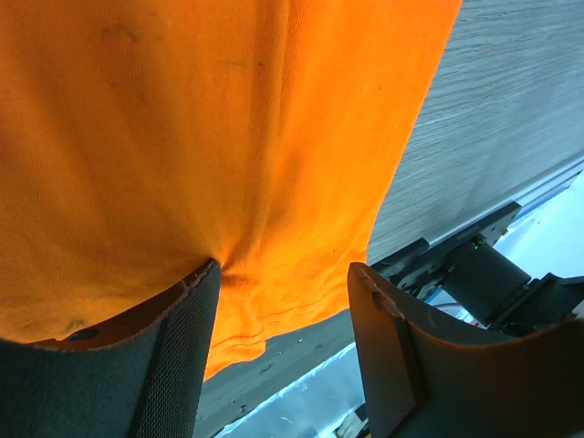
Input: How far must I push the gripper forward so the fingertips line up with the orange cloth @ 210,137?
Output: 7 mm more.
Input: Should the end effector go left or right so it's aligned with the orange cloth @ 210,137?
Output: From what I can see, left.
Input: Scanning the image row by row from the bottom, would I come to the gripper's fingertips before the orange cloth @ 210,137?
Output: Yes.
